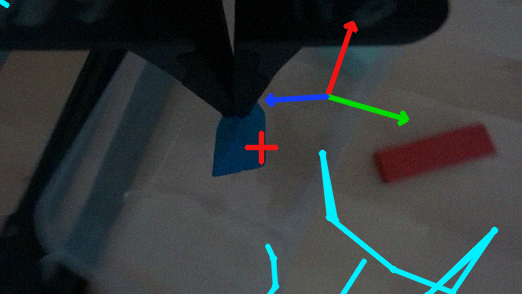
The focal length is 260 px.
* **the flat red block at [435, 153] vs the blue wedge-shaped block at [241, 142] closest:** The blue wedge-shaped block
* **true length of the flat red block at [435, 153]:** 8 cm
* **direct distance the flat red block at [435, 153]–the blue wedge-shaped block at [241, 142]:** 15 cm
